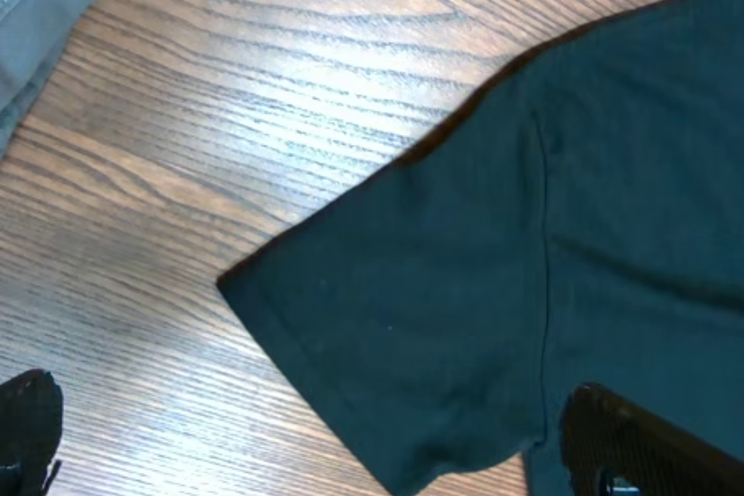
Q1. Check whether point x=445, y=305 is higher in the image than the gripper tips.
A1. yes

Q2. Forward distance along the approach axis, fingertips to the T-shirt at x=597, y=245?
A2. 18.5 centimeters

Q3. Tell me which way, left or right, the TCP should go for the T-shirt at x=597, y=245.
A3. right

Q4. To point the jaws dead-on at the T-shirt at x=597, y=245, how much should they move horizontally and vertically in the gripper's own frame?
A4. right by 15.7 centimeters / down by 7.3 centimeters

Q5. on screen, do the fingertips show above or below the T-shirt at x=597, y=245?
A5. below

